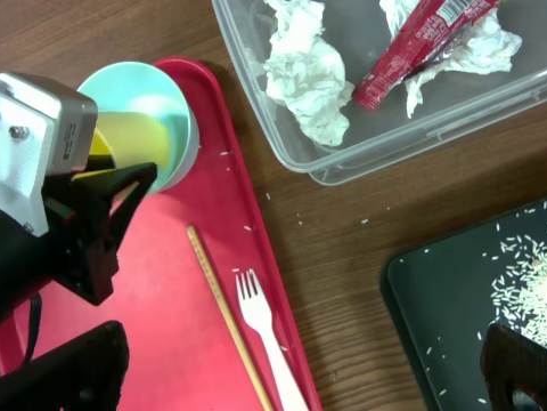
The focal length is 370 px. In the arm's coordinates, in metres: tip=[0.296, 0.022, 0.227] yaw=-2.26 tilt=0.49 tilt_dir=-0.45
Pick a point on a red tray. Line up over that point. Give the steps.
Red tray: at (187, 375)
Going straight down, the gripper lands at: (339, 257)
Gap right in the image: about -0.142 m
Gap up in the image: about -0.113 m
Image right, in the arm's axes = (cos(yaw), sin(yaw)) = (cos(-2.26), sin(-2.26)) = (-0.636, -0.772)
Image up, in the arm's axes = (-sin(yaw), cos(yaw)) = (0.772, -0.636)
Move = gap right * image right + gap up * image up = -0.142 * (-0.636, -0.772) + (-0.113) * (0.772, -0.636) = (0.003, 0.181) m
Goal = tip + move = (0.296, 0.022) + (0.003, 0.181) = (0.299, 0.203) m
Distance to move = sqrt(0.003^2 + 0.181^2) = 0.181 m
Lined up to begin with (within 0.02 m)? 0.181 >= 0.02, so no
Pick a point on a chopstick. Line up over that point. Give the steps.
Chopstick: at (207, 270)
Going straight down, the gripper lands at: (339, 257)
Gap right in the image: about -0.121 m
Gap up in the image: about -0.014 m
Image right, in the arm's axes = (cos(yaw), sin(yaw)) = (cos(-2.26), sin(-2.26)) = (-0.636, -0.772)
Image up, in the arm's axes = (-sin(yaw), cos(yaw)) = (0.772, -0.636)
Move = gap right * image right + gap up * image up = -0.121 * (-0.636, -0.772) + (-0.014) * (0.772, -0.636) = (0.066, 0.102) m
Goal = tip + move = (0.296, 0.022) + (0.066, 0.102) = (0.362, 0.124) m
Distance to move = sqrt(0.066^2 + 0.102^2) = 0.121 m
Lined up to begin with (within 0.02 m)? 0.121 >= 0.02, so no
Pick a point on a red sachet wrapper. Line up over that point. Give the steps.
Red sachet wrapper: at (440, 16)
Going straight down, the gripper lands at: (339, 257)
Gap right in the image: about 0.080 m
Gap up in the image: about 0.193 m
Image right, in the arm's axes = (cos(yaw), sin(yaw)) = (cos(-2.26), sin(-2.26)) = (-0.636, -0.772)
Image up, in the arm's axes = (-sin(yaw), cos(yaw)) = (0.772, -0.636)
Move = gap right * image right + gap up * image up = 0.080 * (-0.636, -0.772) + 0.193 * (0.772, -0.636) = (0.098, -0.185) m
Goal = tip + move = (0.296, 0.022) + (0.098, -0.185) = (0.394, -0.163) m
Distance to move = sqrt(0.098^2 + (-0.185)^2) = 0.209 m
Lined up to begin with (within 0.02 m)? 0.209 >= 0.02, so no
